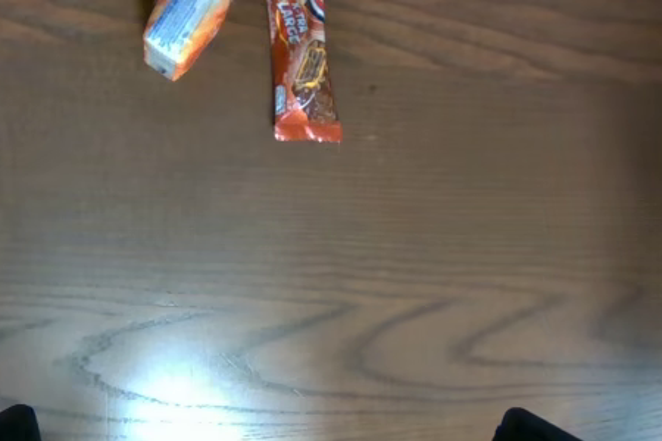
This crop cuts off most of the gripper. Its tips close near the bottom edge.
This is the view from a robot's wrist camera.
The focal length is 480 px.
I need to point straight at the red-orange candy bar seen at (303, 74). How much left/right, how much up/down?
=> Right: 25 mm, then up: 48 mm
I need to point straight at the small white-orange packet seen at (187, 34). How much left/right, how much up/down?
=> Left: 43 mm, then up: 71 mm
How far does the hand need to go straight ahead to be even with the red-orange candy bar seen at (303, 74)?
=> 261 mm
